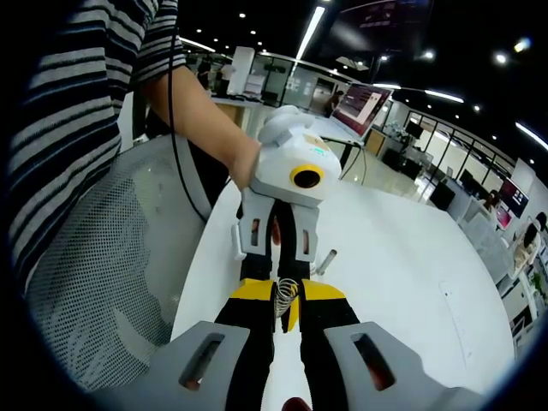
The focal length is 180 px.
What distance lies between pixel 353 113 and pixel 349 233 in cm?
53.8

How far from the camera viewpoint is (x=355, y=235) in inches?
16.21

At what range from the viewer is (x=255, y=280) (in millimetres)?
138

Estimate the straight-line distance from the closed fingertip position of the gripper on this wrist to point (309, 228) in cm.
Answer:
7.0

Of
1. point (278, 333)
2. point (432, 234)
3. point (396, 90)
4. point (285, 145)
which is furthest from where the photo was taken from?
point (396, 90)

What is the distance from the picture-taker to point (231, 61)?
4191mm

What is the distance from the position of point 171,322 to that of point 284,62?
6154mm

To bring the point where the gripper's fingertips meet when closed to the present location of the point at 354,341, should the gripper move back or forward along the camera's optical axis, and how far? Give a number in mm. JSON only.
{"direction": "back", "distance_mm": 76}

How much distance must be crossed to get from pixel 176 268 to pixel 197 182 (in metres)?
0.165

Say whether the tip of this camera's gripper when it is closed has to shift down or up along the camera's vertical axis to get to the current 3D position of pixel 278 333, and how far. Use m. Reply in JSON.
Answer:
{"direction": "down", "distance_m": 0.111}

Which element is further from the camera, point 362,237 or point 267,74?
point 267,74

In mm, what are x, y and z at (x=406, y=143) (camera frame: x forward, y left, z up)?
(4064, -3521, 1696)

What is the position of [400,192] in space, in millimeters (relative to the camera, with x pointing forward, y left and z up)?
(3074, -2364, 222)

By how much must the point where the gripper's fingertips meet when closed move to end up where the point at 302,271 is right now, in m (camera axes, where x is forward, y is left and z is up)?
(0.034, -0.015, -0.001)

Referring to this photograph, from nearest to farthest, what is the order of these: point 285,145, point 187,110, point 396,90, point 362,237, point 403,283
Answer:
1. point 285,145
2. point 187,110
3. point 403,283
4. point 362,237
5. point 396,90

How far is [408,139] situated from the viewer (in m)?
3.994

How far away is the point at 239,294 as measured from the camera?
0.087m

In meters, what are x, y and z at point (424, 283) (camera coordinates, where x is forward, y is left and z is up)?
(0.312, -0.352, -0.199)

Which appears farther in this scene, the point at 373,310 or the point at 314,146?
the point at 373,310

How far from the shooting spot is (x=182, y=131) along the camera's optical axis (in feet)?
0.788

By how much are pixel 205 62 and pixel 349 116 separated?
215.60 inches

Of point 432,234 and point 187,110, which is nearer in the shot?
point 187,110

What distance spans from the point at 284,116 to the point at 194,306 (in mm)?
250

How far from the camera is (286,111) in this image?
0.467 feet

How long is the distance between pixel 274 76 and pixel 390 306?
19.604ft

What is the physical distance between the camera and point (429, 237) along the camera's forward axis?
19.49 inches

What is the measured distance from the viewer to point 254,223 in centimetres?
16.4
